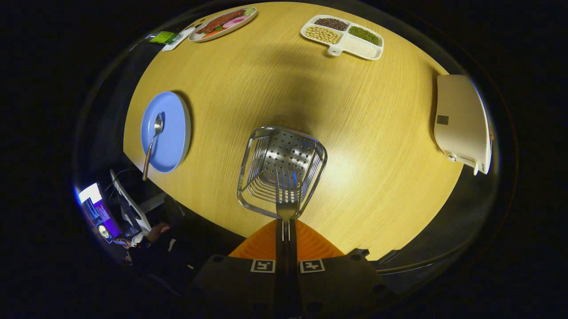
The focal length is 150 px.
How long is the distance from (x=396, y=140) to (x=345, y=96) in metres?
0.123

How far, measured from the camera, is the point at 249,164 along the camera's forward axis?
0.246 meters

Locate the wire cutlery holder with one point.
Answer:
[255, 155]

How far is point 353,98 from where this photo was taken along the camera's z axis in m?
0.191

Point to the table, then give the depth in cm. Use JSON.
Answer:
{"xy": [377, 133], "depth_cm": 20.0}

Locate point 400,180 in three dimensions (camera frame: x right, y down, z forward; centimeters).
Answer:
(21.4, 3.3, 21.3)

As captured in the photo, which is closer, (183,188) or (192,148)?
(192,148)

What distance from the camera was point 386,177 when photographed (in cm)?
21.7

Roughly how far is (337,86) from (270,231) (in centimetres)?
24.2

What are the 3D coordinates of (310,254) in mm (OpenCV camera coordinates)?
(15, 67, 79)

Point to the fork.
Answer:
(287,195)

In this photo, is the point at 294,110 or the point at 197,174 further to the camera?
the point at 197,174

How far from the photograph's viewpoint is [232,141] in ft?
0.783

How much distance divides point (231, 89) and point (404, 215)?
46.3cm

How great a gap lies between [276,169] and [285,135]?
0.064 m

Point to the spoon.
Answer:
[152, 144]

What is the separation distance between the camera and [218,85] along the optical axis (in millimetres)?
212

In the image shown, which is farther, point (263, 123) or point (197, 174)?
point (197, 174)

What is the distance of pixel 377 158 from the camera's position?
8.30 inches

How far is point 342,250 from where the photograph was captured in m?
0.279

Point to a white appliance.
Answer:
[461,119]

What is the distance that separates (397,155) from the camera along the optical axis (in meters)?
0.203

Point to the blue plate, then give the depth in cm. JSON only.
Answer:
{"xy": [171, 115], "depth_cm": 23.3}
